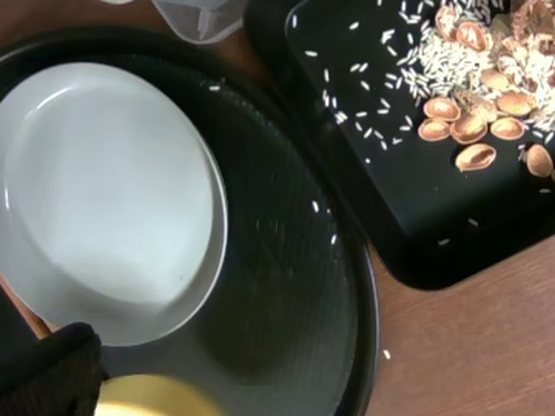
- How far ahead along the tool axis is the round tray near column 275, row 347 from the TCP?
A. 35.6 centimetres B. 4.6 centimetres C. 18.0 centimetres D. 9.1 centimetres
- C
- How far ahead along the tool axis is the black rectangular tray near column 447, row 221 from the TCP?
A. 18.4 centimetres B. 37.0 centimetres
- A
- Checking alignment with the round tray near column 275, row 347: does the arm go left or right?
A. right B. left
- B
- Looking at the image, how far left or right of the fingertips is the black rectangular tray near column 447, row 221?
A. left by 6.5 centimetres B. right by 6.5 centimetres
- B
